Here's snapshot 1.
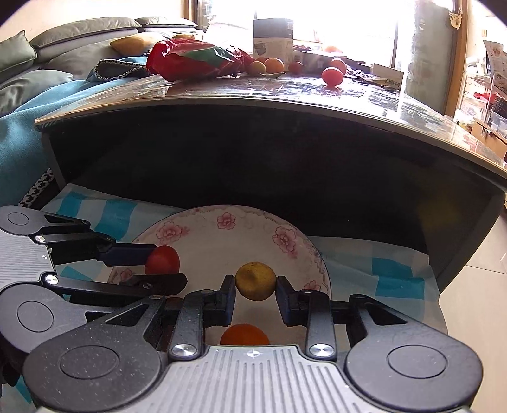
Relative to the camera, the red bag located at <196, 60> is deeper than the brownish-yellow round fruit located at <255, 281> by 7.6 cm.
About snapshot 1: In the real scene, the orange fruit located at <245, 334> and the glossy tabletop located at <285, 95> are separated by 17.0 cm, point to point.
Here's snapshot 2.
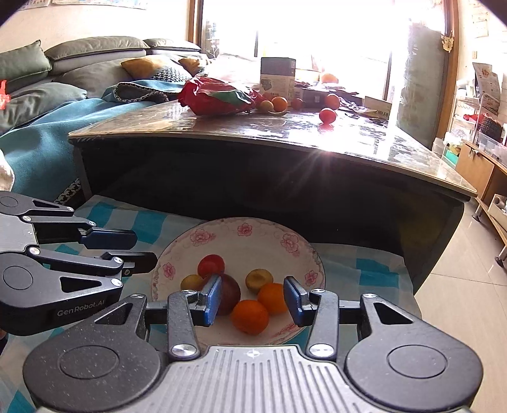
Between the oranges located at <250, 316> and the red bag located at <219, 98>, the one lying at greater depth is the red bag.
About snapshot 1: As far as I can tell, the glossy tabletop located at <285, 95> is 15.9 cm from the camera.
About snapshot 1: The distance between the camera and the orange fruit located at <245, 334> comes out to 13.4 cm.
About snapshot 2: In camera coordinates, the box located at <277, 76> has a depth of 47.2 cm.
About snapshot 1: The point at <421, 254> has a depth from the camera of 20.4 cm.
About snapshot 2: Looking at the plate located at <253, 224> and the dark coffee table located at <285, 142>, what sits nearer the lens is the dark coffee table.
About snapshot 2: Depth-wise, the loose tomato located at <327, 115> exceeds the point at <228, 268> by 6.7 cm.
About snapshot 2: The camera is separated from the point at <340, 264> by 25.6 cm.
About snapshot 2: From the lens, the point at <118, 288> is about 11.7 cm away.
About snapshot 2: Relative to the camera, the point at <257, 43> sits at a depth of 193.2 cm.
